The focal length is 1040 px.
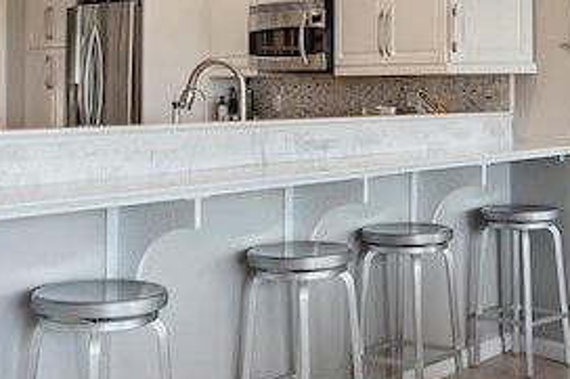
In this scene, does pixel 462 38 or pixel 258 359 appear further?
pixel 462 38

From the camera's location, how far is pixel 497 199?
5142 millimetres

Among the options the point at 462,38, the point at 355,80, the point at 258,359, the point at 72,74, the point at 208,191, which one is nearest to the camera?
the point at 208,191

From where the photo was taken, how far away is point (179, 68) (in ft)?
22.3

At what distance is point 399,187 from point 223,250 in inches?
41.8

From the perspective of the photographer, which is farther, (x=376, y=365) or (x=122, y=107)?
(x=122, y=107)

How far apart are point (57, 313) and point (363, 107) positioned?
342 centimetres

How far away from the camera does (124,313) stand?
299 centimetres

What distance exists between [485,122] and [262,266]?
6.00 feet

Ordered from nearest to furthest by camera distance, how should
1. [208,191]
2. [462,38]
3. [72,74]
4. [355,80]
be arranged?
[208,191]
[462,38]
[355,80]
[72,74]

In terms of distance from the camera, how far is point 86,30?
7220 millimetres

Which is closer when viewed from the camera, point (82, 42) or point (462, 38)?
point (462, 38)

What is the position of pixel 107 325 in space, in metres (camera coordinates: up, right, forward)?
(-0.37, -0.48, 2.99)

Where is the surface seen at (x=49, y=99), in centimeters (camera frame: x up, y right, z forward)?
(67, -172, 788)

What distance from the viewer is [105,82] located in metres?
7.10

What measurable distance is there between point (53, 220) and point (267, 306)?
1031mm

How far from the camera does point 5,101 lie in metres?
8.30

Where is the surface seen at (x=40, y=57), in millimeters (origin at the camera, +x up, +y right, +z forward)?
(986, -1793, 7910)

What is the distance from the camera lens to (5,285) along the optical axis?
10.5 ft

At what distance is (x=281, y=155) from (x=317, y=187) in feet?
0.61

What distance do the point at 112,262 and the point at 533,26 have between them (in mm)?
2595

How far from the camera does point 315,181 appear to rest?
11.8 feet

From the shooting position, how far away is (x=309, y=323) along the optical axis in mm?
4050
